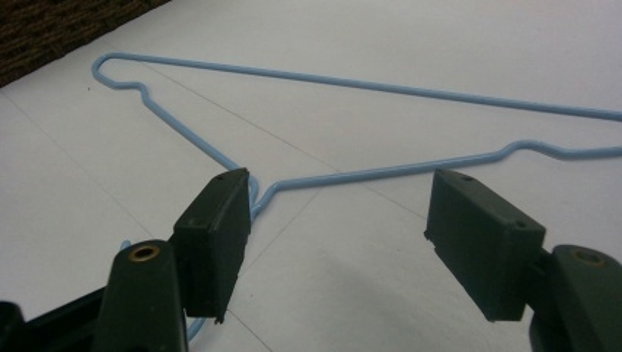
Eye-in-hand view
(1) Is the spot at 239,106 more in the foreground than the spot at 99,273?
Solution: no
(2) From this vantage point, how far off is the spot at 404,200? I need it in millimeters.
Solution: 170 mm
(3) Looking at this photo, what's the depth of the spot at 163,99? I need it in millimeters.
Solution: 241 mm
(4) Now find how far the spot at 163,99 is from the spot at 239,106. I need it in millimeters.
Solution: 63 mm
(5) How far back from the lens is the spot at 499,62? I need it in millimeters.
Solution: 236 mm
